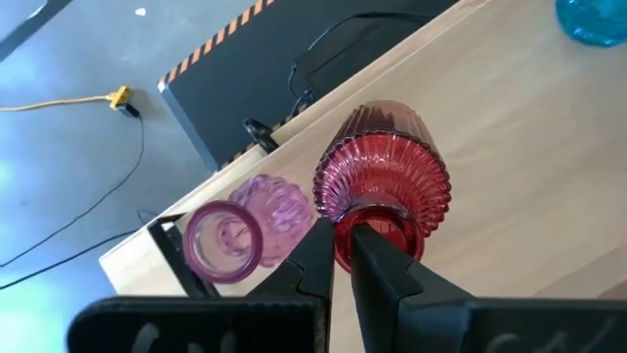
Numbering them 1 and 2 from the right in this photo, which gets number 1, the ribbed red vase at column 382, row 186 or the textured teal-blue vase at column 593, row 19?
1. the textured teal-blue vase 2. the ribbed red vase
1. the textured teal-blue vase
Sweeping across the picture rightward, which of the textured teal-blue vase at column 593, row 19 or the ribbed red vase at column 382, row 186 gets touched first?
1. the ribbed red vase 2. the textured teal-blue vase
1. the ribbed red vase
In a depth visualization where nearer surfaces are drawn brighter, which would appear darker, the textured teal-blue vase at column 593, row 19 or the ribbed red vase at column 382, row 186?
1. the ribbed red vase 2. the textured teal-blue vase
2. the textured teal-blue vase
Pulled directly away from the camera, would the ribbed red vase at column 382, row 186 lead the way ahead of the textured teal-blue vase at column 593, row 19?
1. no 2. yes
1. no
